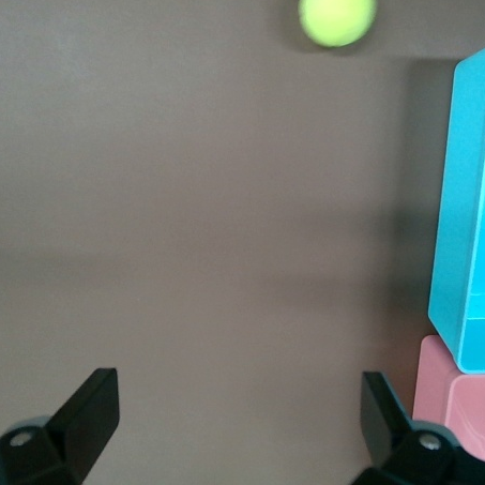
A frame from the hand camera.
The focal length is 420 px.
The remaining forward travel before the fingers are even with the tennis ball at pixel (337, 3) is 9.4 in.
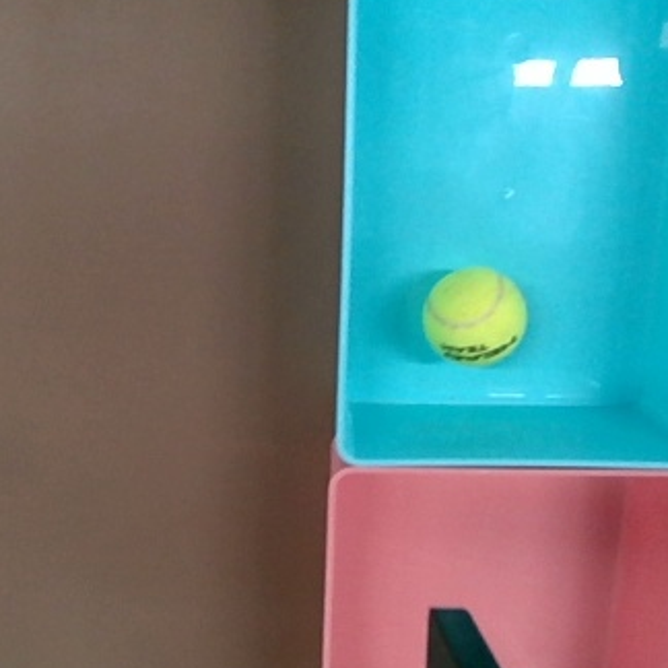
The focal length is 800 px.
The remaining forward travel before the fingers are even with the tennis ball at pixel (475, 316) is 13.7 in.
